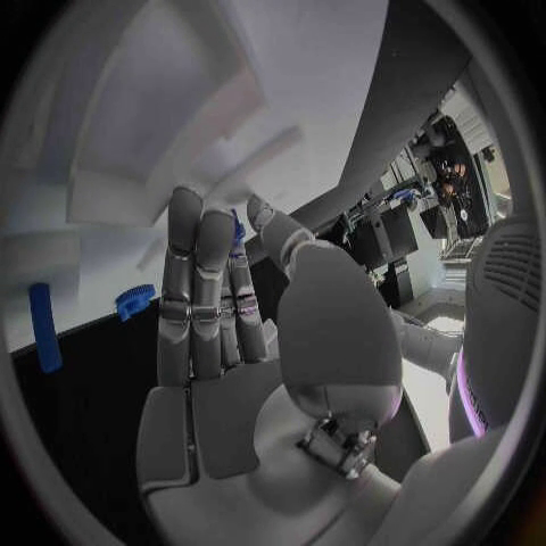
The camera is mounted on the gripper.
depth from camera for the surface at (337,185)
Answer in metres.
0.217

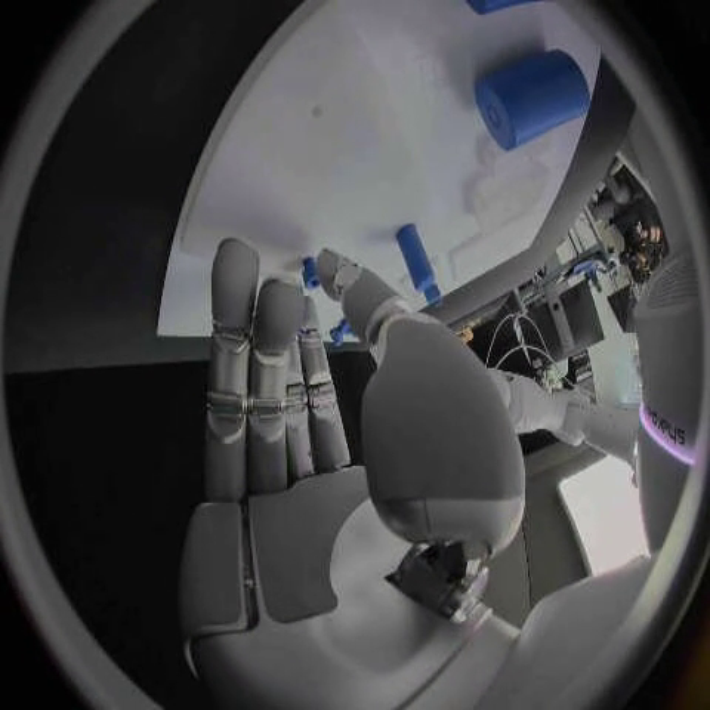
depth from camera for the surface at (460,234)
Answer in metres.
0.169

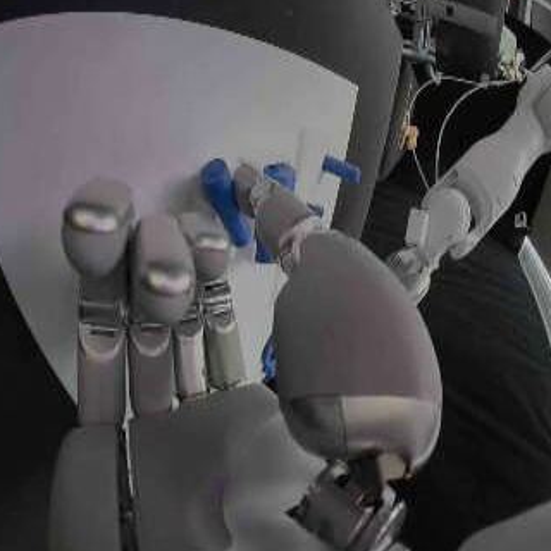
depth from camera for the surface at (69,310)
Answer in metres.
0.087

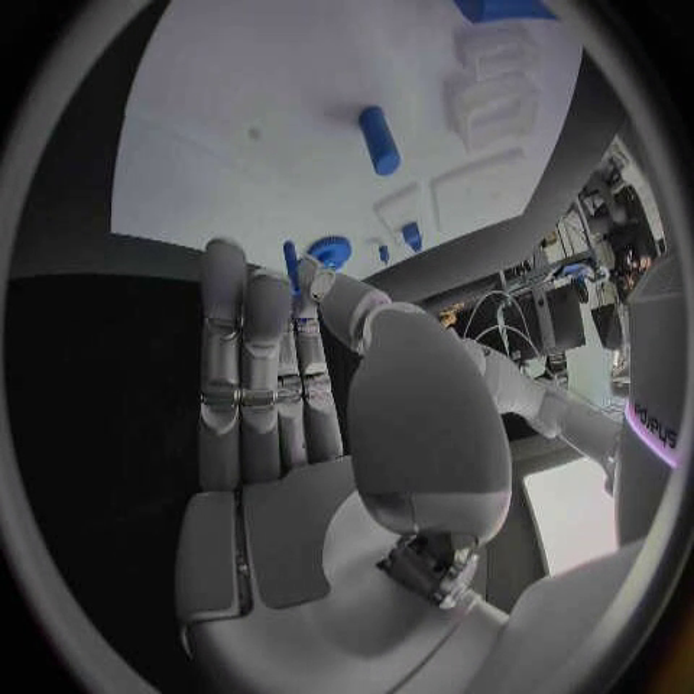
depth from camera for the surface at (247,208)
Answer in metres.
0.148

